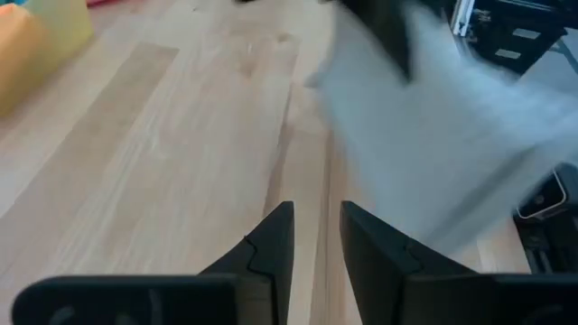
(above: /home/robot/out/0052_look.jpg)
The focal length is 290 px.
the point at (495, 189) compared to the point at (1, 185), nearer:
the point at (495, 189)
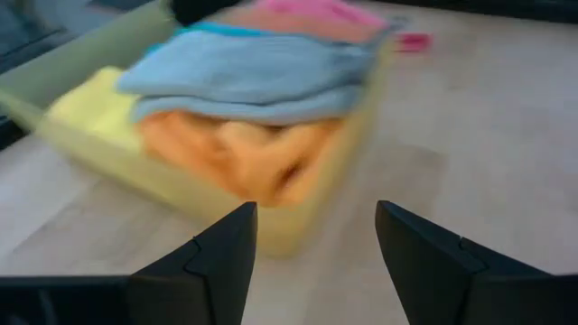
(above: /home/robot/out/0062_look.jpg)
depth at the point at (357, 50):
21cm
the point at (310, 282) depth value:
17cm
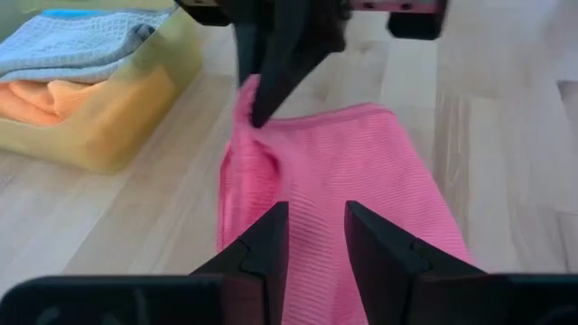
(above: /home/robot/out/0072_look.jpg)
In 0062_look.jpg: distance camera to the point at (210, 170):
17cm
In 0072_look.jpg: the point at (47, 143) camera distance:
23cm
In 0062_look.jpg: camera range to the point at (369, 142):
24cm
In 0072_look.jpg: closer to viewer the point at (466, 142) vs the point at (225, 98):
the point at (466, 142)
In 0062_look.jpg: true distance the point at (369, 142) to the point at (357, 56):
7cm
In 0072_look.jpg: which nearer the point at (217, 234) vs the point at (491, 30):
the point at (217, 234)
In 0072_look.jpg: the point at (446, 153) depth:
22cm
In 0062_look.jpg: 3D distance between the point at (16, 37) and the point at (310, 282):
338cm
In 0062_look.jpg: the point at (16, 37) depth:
239cm
